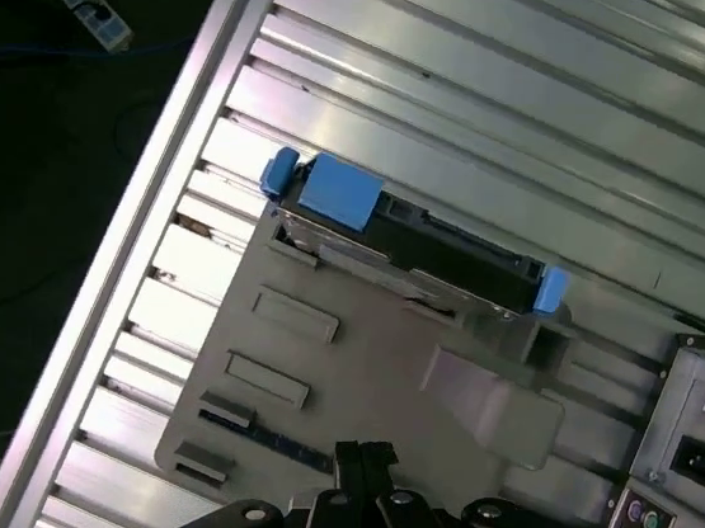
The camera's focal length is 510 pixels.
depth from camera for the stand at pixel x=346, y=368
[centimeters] 32.8 centimetres
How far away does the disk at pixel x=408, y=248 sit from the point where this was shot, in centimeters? 18.7 centimetres
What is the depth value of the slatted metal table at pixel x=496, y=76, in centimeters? 35.4 centimetres
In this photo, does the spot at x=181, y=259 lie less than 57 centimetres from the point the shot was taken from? yep
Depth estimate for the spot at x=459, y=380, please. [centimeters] 26.0 centimetres
